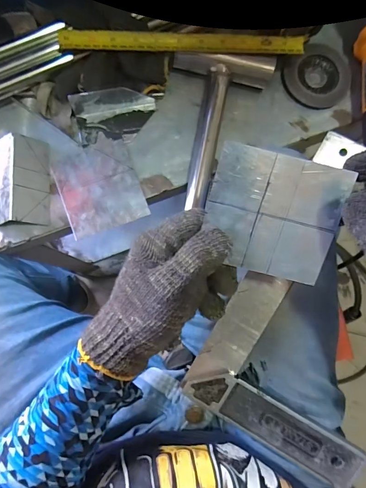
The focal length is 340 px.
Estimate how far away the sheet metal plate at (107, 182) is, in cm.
40.4
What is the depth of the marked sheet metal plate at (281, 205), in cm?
26.0
